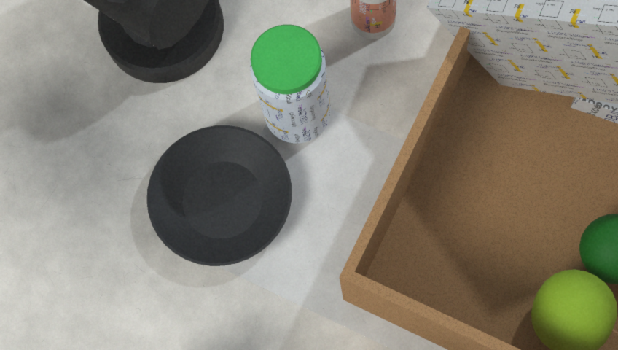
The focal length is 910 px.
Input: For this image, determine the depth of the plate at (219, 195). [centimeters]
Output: 93.4 cm
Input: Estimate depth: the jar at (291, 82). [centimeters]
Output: 81.2 cm
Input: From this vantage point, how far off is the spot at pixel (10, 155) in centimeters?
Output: 96.7 cm
